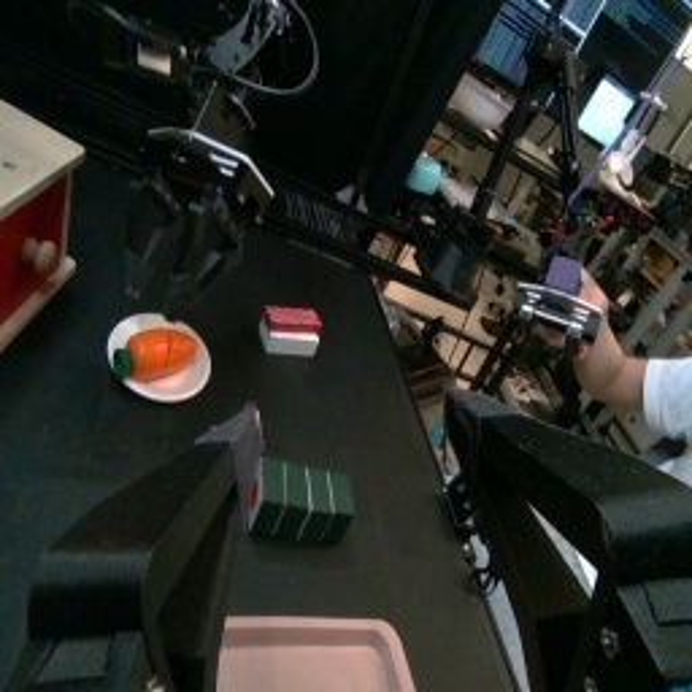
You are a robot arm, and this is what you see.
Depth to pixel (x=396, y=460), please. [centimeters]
51.1 cm
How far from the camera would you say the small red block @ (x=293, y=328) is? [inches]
20.8 in
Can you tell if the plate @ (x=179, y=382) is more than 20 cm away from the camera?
yes
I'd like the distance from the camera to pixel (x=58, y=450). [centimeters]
33.0 cm
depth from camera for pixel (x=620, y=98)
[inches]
51.5 in
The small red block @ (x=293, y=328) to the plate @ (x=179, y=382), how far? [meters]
0.152 m
